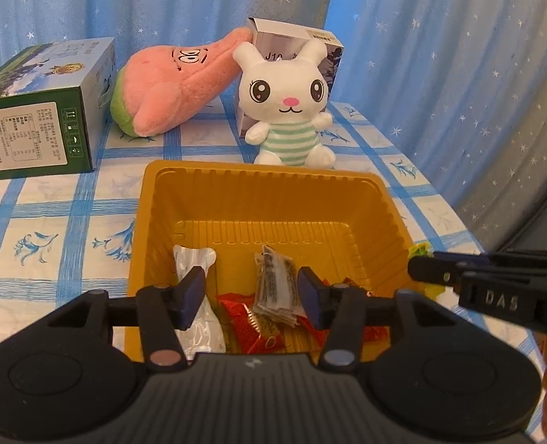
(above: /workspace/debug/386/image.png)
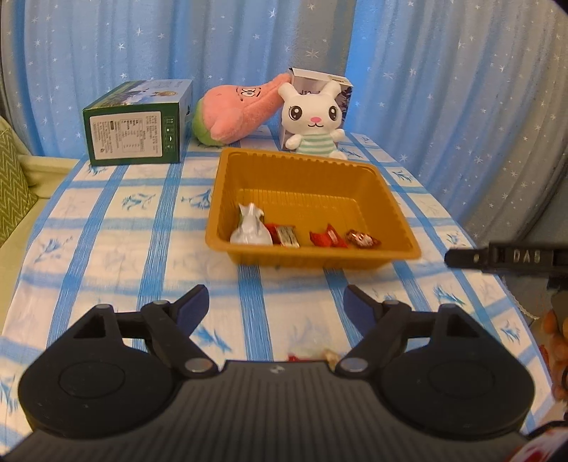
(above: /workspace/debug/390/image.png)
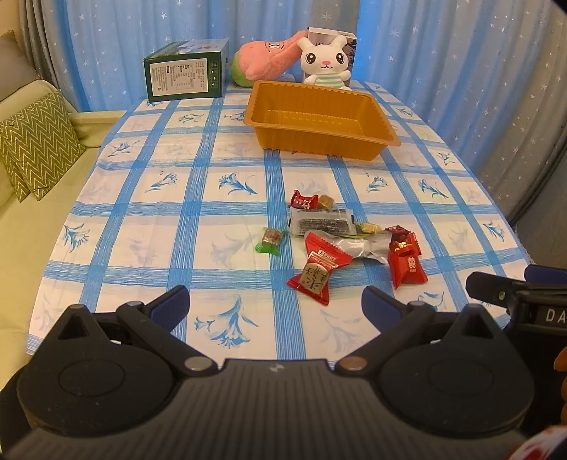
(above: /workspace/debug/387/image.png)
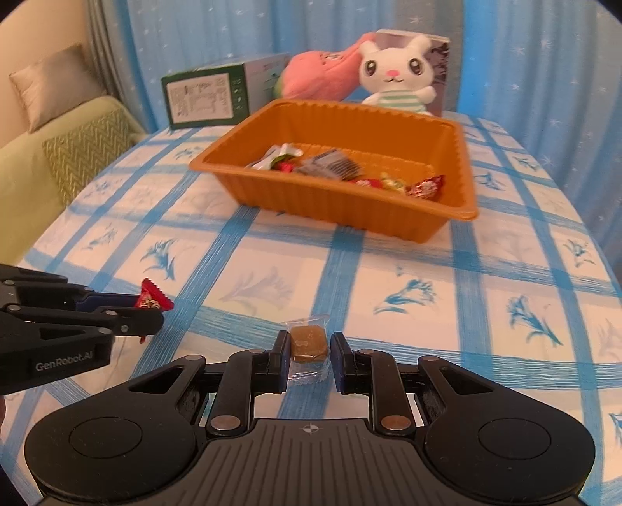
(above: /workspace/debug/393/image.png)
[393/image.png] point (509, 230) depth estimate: 0.277 m
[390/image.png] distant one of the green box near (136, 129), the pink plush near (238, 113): the pink plush
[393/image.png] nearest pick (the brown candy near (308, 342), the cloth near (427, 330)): the brown candy
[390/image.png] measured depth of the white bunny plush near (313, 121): 0.485 m
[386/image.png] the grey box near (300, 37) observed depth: 0.364 m
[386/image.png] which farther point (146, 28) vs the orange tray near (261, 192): point (146, 28)
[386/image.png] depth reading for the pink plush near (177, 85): 0.372 m
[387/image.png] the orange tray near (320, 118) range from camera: 0.566 m
